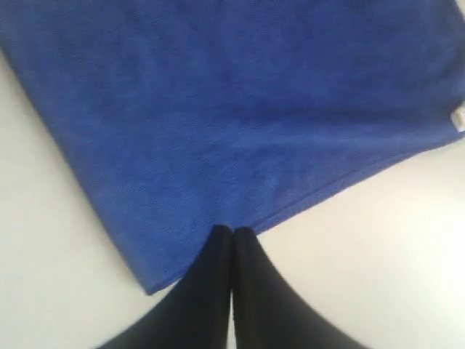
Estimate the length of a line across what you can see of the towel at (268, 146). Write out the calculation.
Real size ≈ 28.5 cm
Edges: (60, 146), (438, 146)
Size in the image = 438 - 60 = 378 px
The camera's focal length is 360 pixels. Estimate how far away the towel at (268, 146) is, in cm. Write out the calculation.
Depth = focal length * real size / size in the image = 360 * 28.5 / 378 = 27.1 cm
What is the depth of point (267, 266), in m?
0.090
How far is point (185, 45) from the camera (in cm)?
25.0
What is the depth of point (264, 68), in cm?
25.7
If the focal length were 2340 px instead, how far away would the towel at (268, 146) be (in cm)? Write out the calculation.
Depth = focal length * real size / size in the image = 2340 * 28.5 / 378 = 176.4 cm
